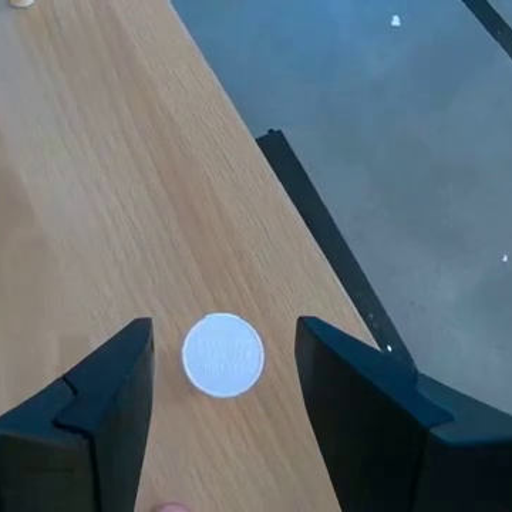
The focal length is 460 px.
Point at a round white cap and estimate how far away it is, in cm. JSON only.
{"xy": [224, 353], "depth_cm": 14.5}
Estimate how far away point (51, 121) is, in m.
0.239
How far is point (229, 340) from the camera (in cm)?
14.6
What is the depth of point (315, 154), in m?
1.323
